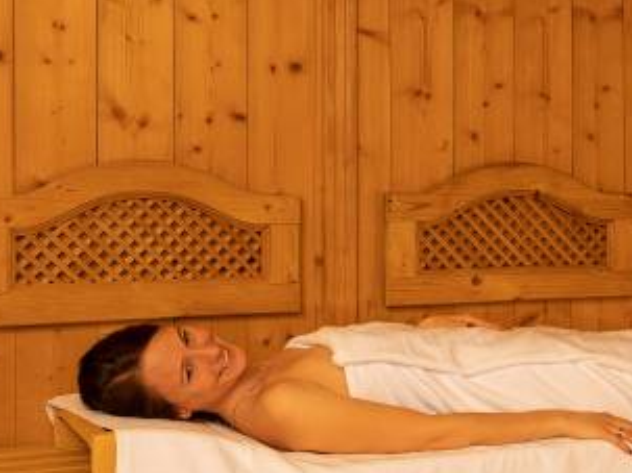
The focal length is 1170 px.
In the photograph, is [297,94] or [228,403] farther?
[297,94]

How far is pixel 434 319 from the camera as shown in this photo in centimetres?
336

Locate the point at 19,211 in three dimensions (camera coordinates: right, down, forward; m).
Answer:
(-0.78, -0.07, 3.11)

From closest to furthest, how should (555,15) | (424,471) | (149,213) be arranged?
(424,471)
(149,213)
(555,15)

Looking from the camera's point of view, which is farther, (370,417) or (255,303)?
(255,303)

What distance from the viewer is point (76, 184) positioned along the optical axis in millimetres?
3170

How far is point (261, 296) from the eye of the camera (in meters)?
3.38

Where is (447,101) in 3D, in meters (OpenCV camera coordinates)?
(0.42, -0.43, 3.70)

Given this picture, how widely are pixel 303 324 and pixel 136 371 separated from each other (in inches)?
38.4

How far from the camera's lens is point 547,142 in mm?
3853

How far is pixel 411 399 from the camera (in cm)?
275

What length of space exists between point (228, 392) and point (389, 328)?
1.67 ft

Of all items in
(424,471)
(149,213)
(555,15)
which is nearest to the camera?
(424,471)

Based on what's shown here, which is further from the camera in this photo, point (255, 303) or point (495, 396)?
point (255, 303)

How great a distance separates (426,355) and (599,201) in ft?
4.37

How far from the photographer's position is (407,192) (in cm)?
361

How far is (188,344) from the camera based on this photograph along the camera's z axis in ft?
8.66

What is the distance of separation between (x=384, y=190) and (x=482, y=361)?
2.99ft

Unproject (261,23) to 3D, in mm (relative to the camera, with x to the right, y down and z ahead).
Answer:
(-158, -620, 3440)

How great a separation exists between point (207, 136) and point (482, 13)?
103cm

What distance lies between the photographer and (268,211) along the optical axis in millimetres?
3393

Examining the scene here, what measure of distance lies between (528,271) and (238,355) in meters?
1.38

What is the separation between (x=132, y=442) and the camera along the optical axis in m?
2.22
